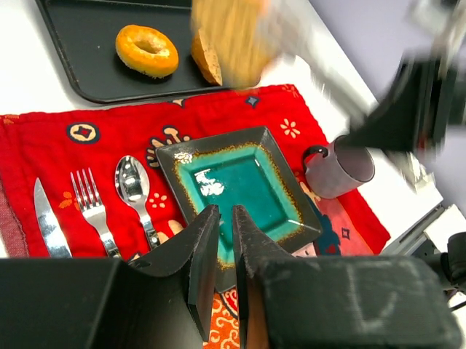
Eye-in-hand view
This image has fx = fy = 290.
Which is nearer to the camera, would you say: the teal plate or the knife? Answer in JSON. -> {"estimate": "knife"}
Width across the purple mug, please. [centimeters] Round it. Answer in JSON. -> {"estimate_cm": 11}
